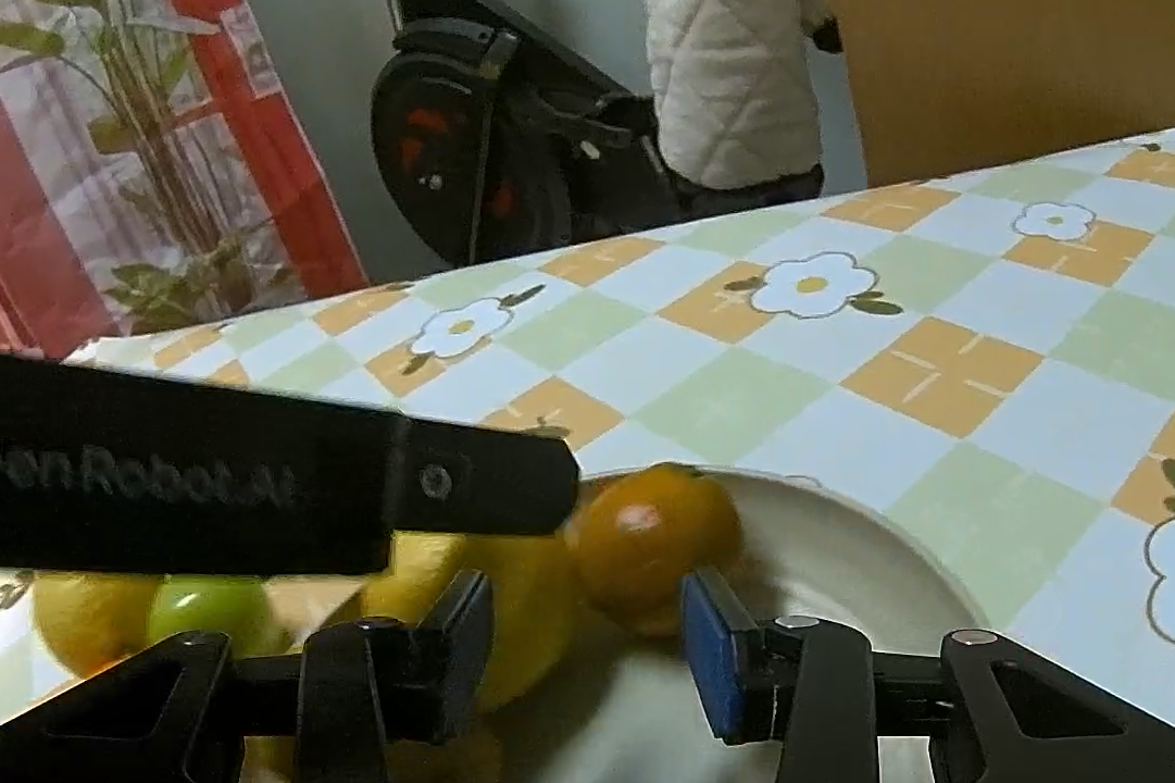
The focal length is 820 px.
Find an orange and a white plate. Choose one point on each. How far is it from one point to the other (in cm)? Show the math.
Orange: at (663, 521), depth ≈ 19.8 cm
White plate: at (614, 732), depth ≈ 19.2 cm
Difference across the image ≈ 5.5 cm
Depth difference = 19.8 - 19.2 = 0.6 cm
Total distance = √(difference across the image² + depth difference²) = √(5.5² + 0.6²) = 5.5 cm
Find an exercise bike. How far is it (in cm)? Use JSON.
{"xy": [505, 144], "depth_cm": 122.0}
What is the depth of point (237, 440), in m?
0.076
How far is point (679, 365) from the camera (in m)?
0.326
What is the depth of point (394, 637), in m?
0.103
